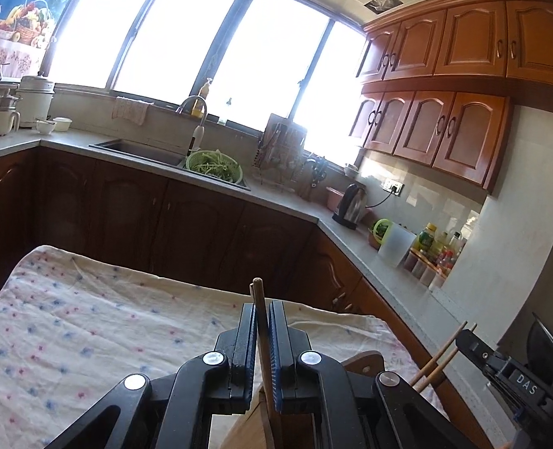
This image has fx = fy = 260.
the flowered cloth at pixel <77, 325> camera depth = 244 mm
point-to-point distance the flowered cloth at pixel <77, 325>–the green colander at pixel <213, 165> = 1134 mm
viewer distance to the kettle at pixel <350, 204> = 1311 mm
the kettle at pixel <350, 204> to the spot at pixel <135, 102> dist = 1401 mm
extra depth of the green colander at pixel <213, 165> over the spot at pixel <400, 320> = 667 mm
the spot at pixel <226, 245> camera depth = 1181 mm
